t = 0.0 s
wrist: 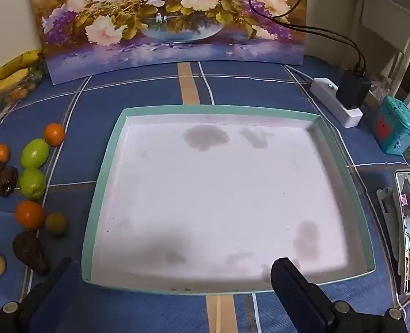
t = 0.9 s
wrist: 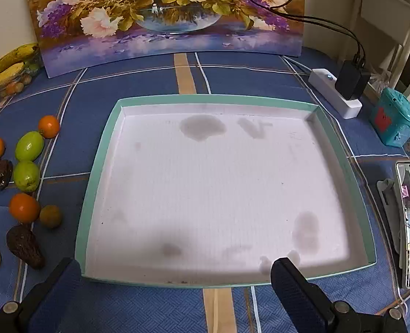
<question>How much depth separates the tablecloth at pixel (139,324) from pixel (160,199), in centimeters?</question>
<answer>7.5 centimetres</answer>
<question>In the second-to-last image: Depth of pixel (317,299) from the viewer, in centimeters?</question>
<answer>6.5 centimetres</answer>
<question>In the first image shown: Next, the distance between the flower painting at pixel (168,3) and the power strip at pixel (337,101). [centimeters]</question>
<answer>36.3 centimetres</answer>
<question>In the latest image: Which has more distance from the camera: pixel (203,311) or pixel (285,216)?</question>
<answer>pixel (285,216)</answer>
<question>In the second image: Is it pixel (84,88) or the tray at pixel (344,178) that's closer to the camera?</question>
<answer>the tray at pixel (344,178)</answer>
